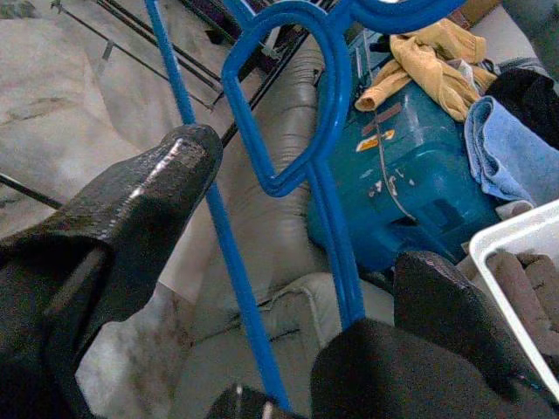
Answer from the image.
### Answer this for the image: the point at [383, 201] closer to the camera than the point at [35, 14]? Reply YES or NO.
YES.

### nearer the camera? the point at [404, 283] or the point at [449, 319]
The point at [449, 319].

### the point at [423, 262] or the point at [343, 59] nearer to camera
The point at [423, 262].

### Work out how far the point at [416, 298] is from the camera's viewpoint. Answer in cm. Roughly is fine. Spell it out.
Nine centimetres.

